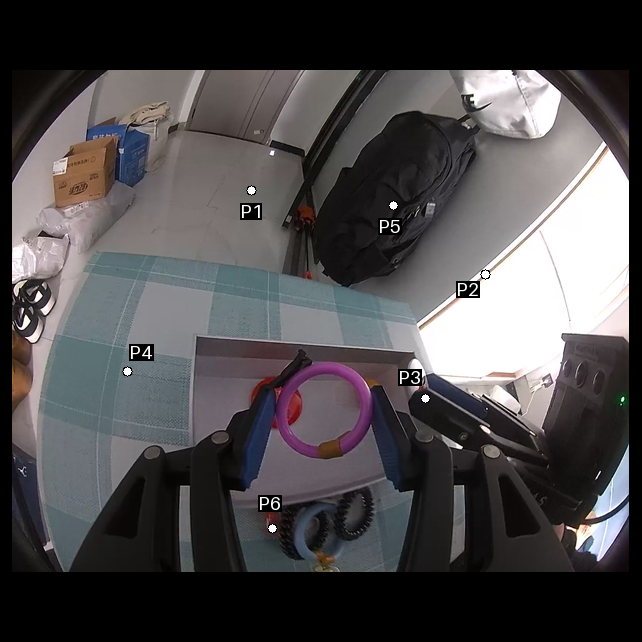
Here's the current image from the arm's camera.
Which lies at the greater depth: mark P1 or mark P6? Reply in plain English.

I'd go with mark P1.

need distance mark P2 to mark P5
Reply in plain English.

My estimate is 8.1 in.

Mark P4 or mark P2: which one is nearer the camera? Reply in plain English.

mark P4

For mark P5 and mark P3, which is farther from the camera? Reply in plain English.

Mark P5 is more distant.

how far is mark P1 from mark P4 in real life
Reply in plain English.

That's roughly 51.8 in.

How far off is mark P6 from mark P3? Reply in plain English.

They're about 5.3 in apart.

